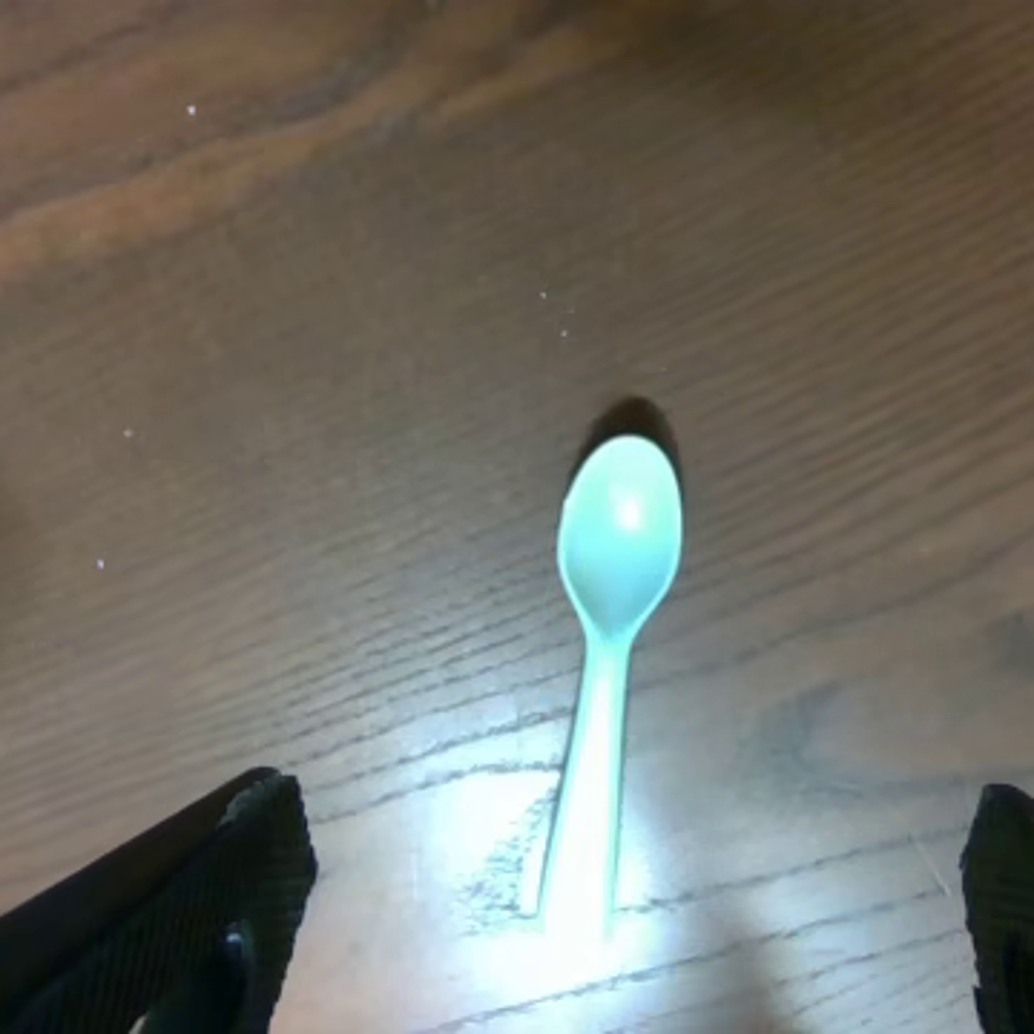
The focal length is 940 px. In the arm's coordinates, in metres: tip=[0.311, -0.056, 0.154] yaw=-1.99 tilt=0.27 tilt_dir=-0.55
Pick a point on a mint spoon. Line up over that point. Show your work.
Mint spoon: pixel (610, 621)
Going straight down, the gripper lands at: (605, 551)
Gap right in the image ≈ 0.001 m
Gap up in the image ≈ -0.019 m
Image right, in the arm's axes = (cos(yaw), sin(yaw)) = (cos(-1.99), sin(-1.99)) = (-0.407, -0.913)
Image up, in the arm's axes = (-sin(yaw), cos(yaw)) = (0.913, -0.407)
Move = gap right * image right + gap up * image up = 0.001 * (-0.407, -0.913) + (-0.019) * (0.913, -0.407) = (-0.018, 0.007) m
Goal = tip + move = (0.311, -0.056) + (-0.018, 0.007) = (0.293, -0.049) m
Length of the move = sqrt((-0.018)^2 + 0.007^2) = 0.019 m
Lined up before moving (within 0.02 m)? 0.019 < 0.02, so yes
